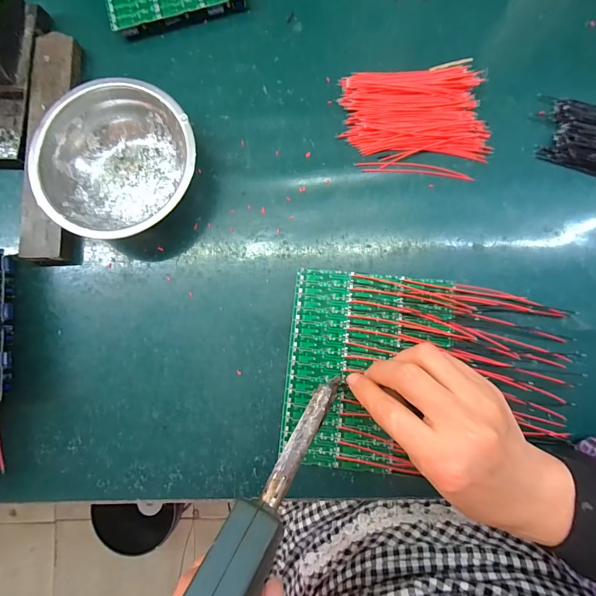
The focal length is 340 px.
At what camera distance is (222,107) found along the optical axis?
310 millimetres

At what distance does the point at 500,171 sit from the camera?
290mm

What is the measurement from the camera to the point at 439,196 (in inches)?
11.51

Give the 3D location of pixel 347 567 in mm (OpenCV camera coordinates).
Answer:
(43, 231, 292)

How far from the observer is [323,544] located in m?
0.328

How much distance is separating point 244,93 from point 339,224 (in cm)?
15.0

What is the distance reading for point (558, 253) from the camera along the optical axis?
28.2 centimetres

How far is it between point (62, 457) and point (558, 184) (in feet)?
1.548

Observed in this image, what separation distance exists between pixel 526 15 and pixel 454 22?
2.45 inches

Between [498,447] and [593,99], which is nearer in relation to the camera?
[498,447]

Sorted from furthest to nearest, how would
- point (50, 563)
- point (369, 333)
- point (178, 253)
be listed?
point (50, 563) → point (178, 253) → point (369, 333)

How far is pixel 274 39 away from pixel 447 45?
15.7cm

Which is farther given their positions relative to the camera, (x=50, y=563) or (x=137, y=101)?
(x=50, y=563)

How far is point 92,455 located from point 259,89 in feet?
1.138

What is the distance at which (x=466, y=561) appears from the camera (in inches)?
10.84

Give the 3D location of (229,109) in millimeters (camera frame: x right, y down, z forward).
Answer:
(-62, -171, 310)

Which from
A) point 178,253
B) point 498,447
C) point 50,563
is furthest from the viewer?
point 50,563

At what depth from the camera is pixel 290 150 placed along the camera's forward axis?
0.302 metres

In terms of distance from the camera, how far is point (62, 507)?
3.016 feet

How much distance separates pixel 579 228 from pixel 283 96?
0.276m

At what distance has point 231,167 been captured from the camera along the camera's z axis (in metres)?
0.304

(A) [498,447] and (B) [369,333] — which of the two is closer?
(A) [498,447]

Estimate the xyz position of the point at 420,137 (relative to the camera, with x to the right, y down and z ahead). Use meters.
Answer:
(0.105, -0.138, 0.292)
